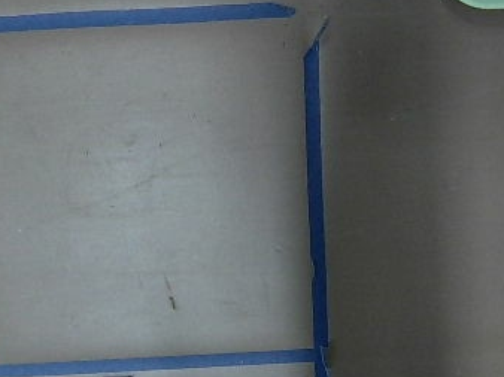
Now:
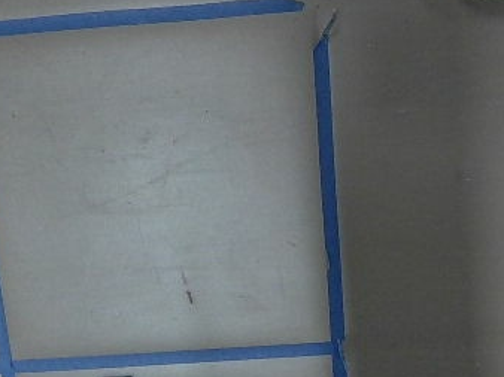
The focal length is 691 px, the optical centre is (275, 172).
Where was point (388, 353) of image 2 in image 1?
[371, 361]
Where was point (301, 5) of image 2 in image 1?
[293, 11]
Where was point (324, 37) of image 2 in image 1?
[315, 44]
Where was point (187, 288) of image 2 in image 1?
[170, 293]
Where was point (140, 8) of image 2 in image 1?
[129, 9]
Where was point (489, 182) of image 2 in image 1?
[475, 192]
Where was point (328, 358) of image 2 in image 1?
[311, 365]
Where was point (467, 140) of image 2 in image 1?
[454, 150]
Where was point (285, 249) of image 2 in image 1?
[270, 256]
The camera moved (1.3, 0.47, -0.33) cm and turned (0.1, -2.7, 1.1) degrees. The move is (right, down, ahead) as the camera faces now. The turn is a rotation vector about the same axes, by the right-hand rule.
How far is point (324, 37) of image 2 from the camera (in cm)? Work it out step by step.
In image 1: (315, 44)
Lens distortion: small
Without the rotation = (315, 44) rotated by (-0.1, 2.7, -1.1) degrees = (345, 44)
Parallax in x = 345 - 324 = 21 px
Pixels from centre = 345 - 275 = 70 px
Depth = (focal length * move right - pixels from centre * move ahead) / parallax = (691 * 1.3 - 70 * (-0.33)) / 21 = (898.3 - (-23.1)) / 21 = 921.4 / 21 = 43.9 cm
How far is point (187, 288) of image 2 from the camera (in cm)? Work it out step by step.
In image 1: (170, 293)
Lens distortion: small
Without the rotation = (170, 293) rotated by (-0.1, 2.7, -1.1) degrees = (205, 295)
Parallax in x = 205 - 187 = 18 px
Pixels from centre = 205 - 275 = -70 px
Depth = (focal length * move right - pixels from centre * move ahead) / parallax = (691 * 1.3 - (-70) * (-0.33)) / 18 = (898.3 - 23.1) / 18 = 875.2 / 18 = 48.6 cm
